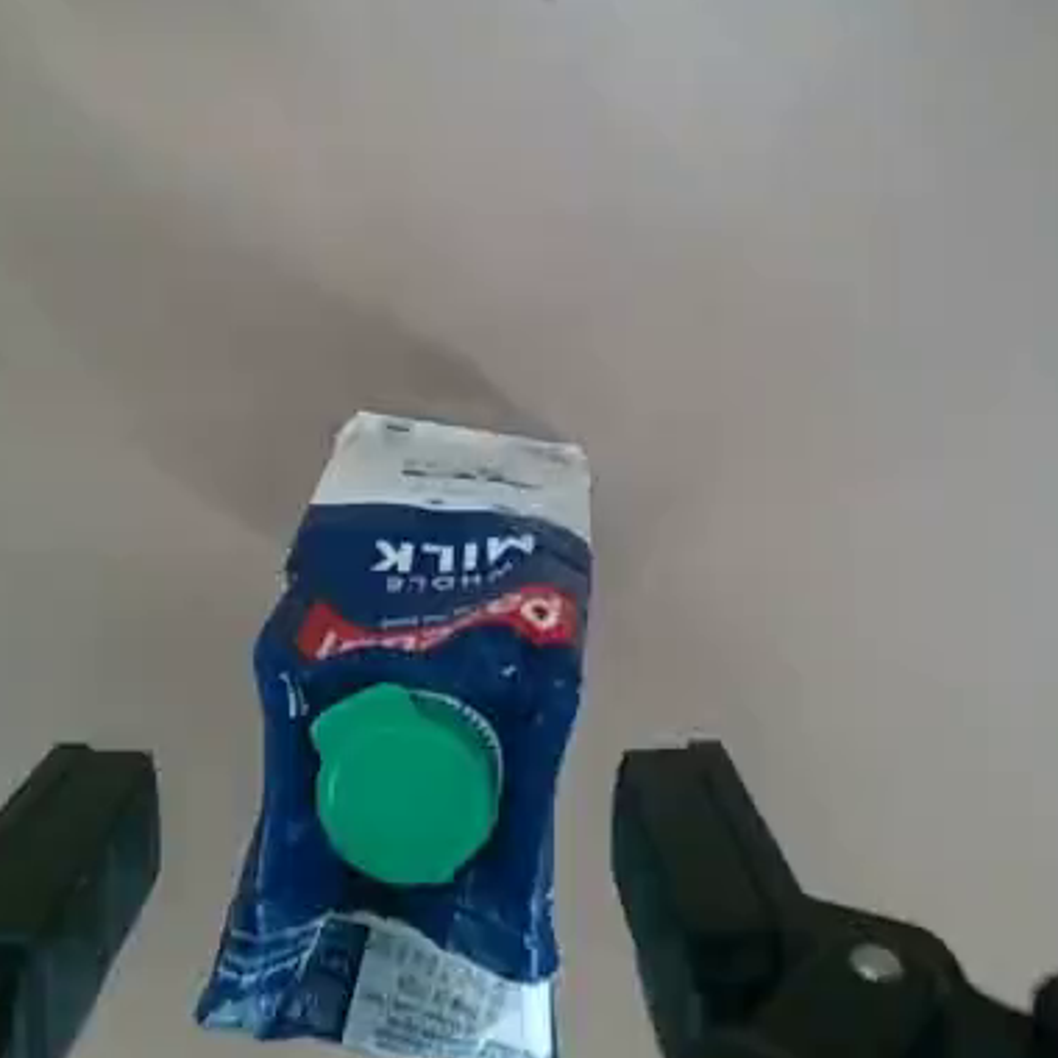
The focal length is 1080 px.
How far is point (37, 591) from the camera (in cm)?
39.4
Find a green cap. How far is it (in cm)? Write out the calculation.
Pixel: (413, 761)
Opposite edges: (405, 689), (405, 883)
Size in the image = 883 - 689 = 194 px
Real size: about 3.4 cm
Depth = focal length * real size / size in the image = 1080 * 3.4 / 194 = 18.9 cm
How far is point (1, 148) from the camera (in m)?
0.348
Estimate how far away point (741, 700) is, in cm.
38.9
